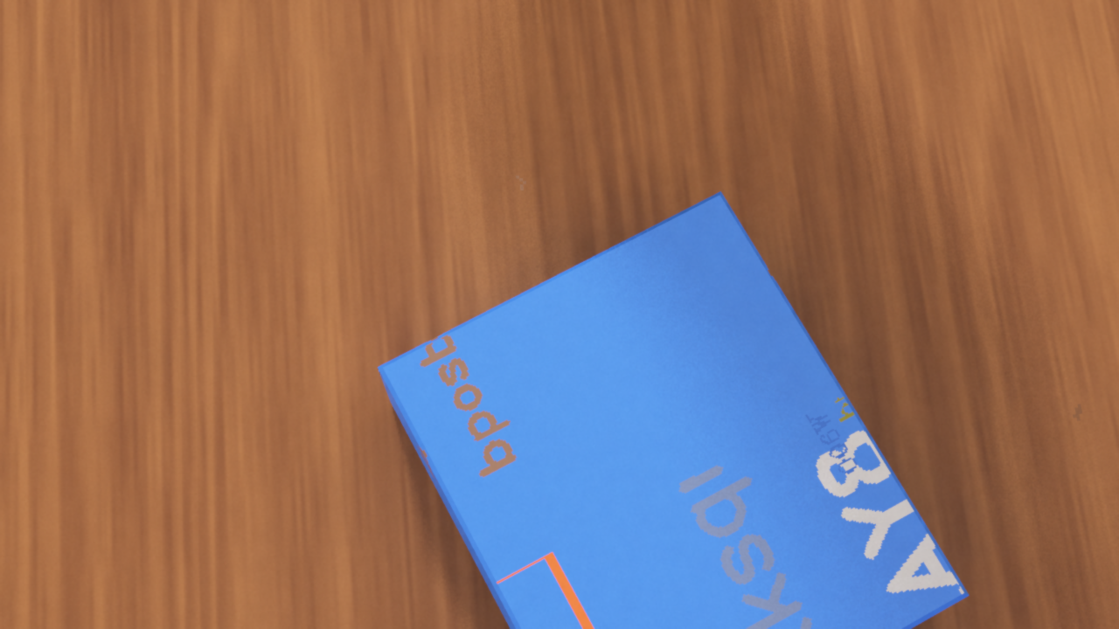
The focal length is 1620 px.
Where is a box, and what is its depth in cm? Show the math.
Location: (665, 451)
Edge pixels: (485, 581), (844, 392)
Apparent span = √((844 − 485)² + (581 − 392)²) = 406 px
Real span ≈ 7.4 cm
Distance = focal length × real span / apparent span = 1620 × 7.4 / 406 = 29.5 cm
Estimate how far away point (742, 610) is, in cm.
28.7
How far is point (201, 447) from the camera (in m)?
0.323
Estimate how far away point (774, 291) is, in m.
0.305
